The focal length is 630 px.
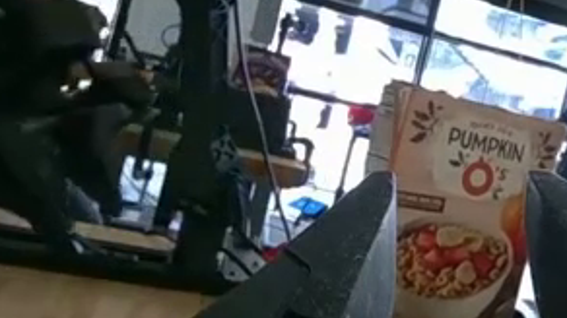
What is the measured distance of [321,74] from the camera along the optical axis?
4.848 m

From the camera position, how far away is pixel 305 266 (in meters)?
0.074

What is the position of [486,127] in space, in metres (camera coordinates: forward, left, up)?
(0.699, -0.233, 0.036)

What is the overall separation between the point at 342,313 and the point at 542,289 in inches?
1.72

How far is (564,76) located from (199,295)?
479.0cm

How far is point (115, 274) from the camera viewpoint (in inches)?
29.93

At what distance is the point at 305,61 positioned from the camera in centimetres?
483.1

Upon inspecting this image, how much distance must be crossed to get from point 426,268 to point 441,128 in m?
0.157

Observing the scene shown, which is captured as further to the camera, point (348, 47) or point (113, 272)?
point (348, 47)

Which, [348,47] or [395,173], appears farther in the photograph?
[348,47]

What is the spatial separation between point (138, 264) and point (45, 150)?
358 millimetres

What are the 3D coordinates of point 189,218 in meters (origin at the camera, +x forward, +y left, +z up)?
(0.762, 0.101, -0.065)

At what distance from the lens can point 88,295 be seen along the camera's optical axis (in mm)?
692

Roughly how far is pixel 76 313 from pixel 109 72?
0.275 meters

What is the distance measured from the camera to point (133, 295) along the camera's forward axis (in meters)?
0.721

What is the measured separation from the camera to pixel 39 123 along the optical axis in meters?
0.433

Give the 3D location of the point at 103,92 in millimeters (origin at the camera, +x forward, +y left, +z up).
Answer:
(469, 121, 48)

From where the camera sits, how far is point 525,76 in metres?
4.860

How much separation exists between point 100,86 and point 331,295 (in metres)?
0.426

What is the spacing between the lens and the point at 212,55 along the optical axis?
2.239 ft
